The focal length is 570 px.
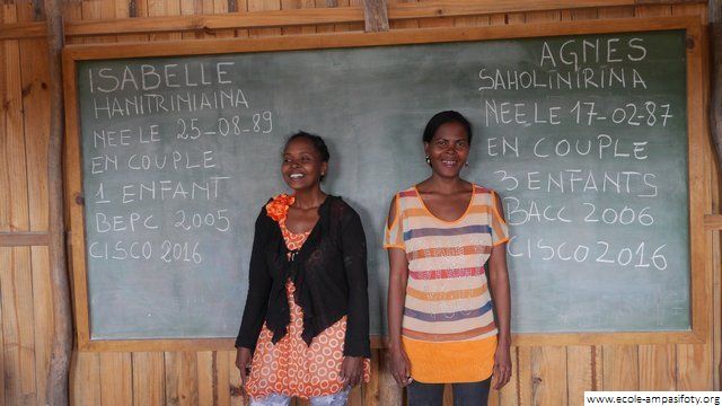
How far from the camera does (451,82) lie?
258 cm

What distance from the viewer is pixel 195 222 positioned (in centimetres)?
269

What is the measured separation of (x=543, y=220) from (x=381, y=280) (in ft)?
2.55

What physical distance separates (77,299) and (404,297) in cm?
160

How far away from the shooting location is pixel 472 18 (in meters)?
2.60

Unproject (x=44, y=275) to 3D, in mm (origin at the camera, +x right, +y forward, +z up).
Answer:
(-1536, 2779, -353)

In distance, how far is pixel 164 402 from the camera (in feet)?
9.13

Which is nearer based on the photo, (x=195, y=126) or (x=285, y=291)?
(x=285, y=291)

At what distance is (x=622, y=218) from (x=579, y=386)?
2.62ft

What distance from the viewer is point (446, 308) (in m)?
2.17

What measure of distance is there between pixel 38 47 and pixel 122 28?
0.44 metres

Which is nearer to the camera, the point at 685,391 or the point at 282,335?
the point at 282,335

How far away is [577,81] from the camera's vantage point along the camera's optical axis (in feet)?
8.39

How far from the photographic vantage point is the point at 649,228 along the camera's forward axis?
2545 millimetres

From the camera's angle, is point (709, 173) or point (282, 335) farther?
point (709, 173)

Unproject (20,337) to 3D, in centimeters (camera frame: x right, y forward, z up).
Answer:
(-167, 281, -66)

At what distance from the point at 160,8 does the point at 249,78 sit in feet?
1.84

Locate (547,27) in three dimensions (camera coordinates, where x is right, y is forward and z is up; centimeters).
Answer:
(82, 253, 77)

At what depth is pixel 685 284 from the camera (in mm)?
2543

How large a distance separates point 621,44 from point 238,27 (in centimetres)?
173

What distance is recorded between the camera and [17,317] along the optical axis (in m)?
2.81
